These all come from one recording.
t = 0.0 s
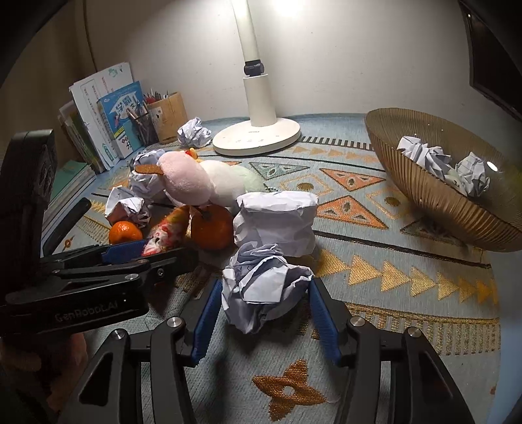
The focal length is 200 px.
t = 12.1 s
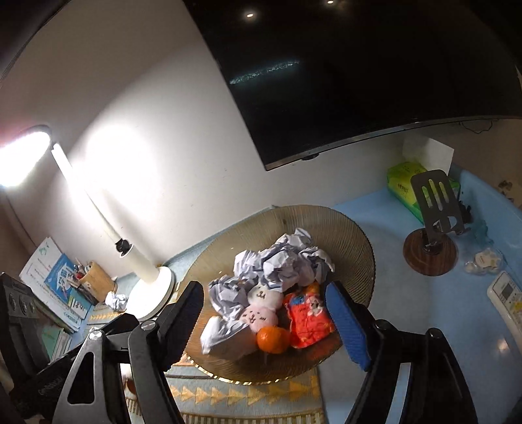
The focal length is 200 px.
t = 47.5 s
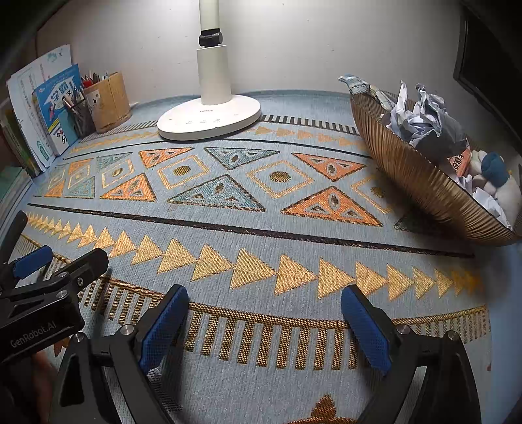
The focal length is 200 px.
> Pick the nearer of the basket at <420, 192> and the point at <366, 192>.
basket at <420, 192>
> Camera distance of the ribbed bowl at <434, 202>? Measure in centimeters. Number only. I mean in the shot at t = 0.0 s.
10.7
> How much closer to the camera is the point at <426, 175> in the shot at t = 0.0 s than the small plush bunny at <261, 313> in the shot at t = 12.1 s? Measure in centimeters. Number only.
14.3
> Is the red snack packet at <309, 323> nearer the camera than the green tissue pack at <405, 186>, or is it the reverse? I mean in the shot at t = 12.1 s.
red snack packet
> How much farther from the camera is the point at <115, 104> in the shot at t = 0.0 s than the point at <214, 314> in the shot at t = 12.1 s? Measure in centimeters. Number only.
8.2
